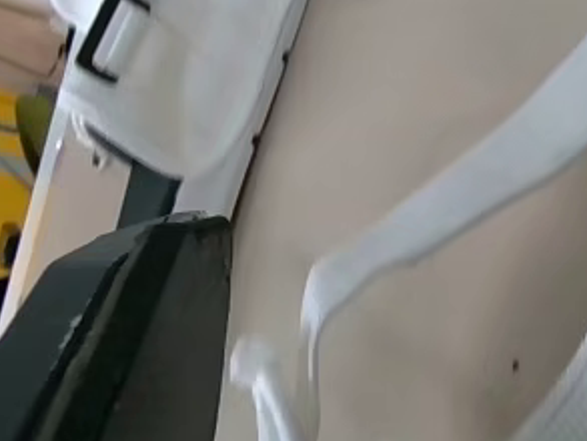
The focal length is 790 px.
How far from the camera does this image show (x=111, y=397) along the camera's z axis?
0.07 meters

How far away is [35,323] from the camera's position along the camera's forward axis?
0.231 feet

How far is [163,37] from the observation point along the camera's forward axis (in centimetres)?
27.8

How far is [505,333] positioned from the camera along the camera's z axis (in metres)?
0.13

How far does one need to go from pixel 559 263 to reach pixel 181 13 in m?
0.19

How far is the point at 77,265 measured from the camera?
78mm

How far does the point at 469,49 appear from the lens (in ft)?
0.56

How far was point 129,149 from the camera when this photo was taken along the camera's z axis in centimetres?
28.8

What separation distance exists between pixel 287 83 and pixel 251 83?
1.4 cm

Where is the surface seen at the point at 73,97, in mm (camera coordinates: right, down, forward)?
(-75, -43, 279)

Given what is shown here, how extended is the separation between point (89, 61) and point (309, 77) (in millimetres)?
76

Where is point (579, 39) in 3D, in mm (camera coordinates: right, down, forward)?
(53, -33, 135)

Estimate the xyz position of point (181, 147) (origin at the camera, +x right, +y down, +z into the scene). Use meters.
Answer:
(-0.040, -0.027, 0.291)

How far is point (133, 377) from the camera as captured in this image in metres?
0.07

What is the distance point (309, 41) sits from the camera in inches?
10.69
